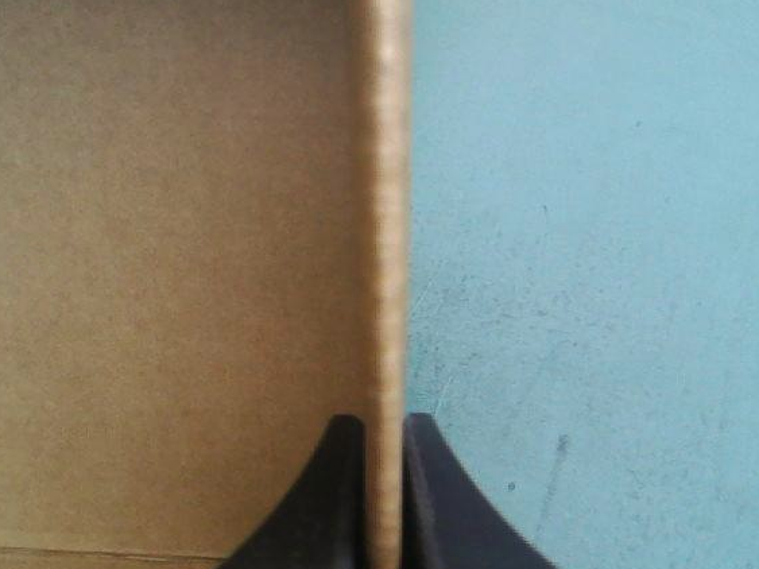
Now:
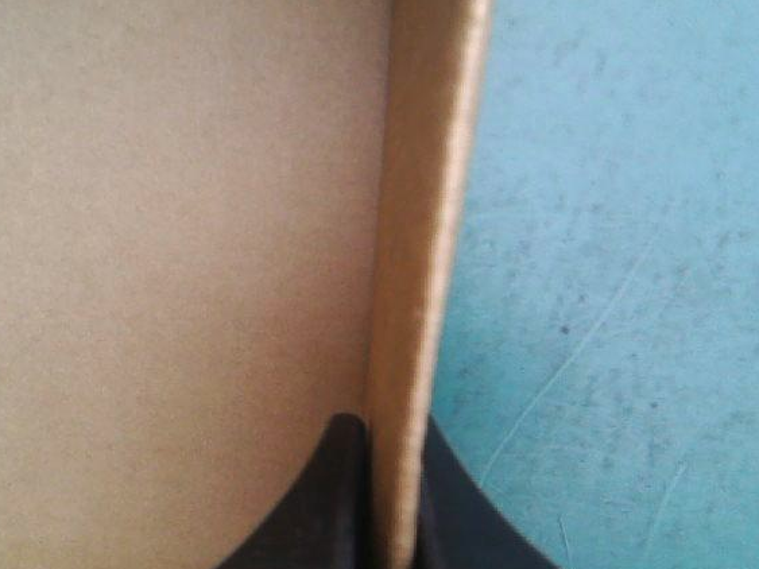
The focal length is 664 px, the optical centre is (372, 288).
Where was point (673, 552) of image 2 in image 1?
[448, 416]
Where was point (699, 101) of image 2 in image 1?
[449, 225]
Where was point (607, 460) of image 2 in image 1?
[416, 373]
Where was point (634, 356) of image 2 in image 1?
[427, 327]
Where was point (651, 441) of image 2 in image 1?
[436, 365]
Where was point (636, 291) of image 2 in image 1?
[427, 300]
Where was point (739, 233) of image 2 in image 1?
[469, 276]
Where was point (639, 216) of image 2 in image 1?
[427, 269]
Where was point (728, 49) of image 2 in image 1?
[460, 205]
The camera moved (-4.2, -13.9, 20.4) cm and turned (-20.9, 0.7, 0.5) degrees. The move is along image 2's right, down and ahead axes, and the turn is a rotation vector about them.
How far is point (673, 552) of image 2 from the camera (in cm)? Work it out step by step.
In image 1: (448, 416)
Lens distortion: small
Without the rotation = (448, 416) rotated by (20.9, -0.7, -0.5) degrees = (440, 170)
Parallax in y = 170 - 552 = -382 px
Pixels from centre = 170 - 288 = -118 px
Depth = (focal length × move down - pixels from centre × move ahead) / parallax = (664 × (-13.9) - (-118) × 20.4) / (-382) = (-9229.6 - (-2407.2)) / (-382) = -6822.4 / (-382) = 17.9 cm
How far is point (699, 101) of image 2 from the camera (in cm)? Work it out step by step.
In image 1: (449, 225)
Lens distortion: small
Without the rotation = (449, 225) rotated by (20.9, -0.7, -0.5) degrees = (447, -41)
Parallax in x = 447 - 699 = -252 px
Pixels from centre = 447 - 372 = 75 px
Depth = (focal length × move right - pixels from centre × move ahead) / parallax = (664 × (-4.2) - 75 × 20.4) / (-252) = (-2788.8 - 1530) / (-252) = -4318.8 / (-252) = 17.1 cm
